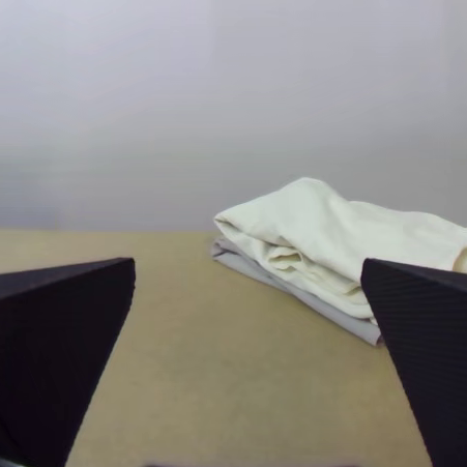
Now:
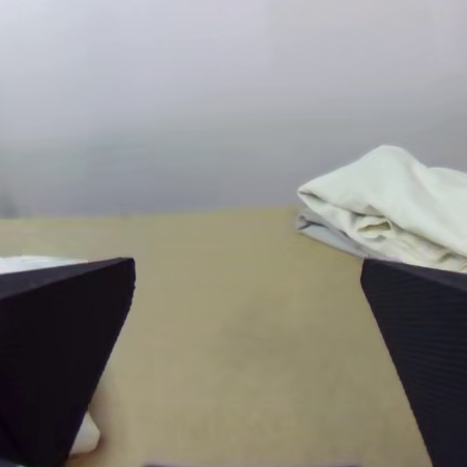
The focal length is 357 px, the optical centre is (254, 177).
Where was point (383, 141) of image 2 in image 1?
[304, 173]
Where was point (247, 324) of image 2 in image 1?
[154, 348]
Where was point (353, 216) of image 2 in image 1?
[266, 246]
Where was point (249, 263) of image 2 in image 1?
[160, 288]
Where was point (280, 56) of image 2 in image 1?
[208, 83]
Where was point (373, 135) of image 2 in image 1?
[295, 167]
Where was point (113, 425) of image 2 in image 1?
hidden
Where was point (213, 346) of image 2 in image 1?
[120, 367]
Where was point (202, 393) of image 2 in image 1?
[106, 414]
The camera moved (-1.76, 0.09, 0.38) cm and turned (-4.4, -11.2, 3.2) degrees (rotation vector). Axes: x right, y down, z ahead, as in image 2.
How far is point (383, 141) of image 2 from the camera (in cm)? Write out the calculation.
Match in image 1: (304, 173)
Lens distortion: too large to triangulate
Depth by eye ≈ 61.1 cm
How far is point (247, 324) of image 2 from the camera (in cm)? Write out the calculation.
Match in image 1: (154, 348)
Lens distortion: too large to triangulate
Depth by eye ≈ 29.8 cm
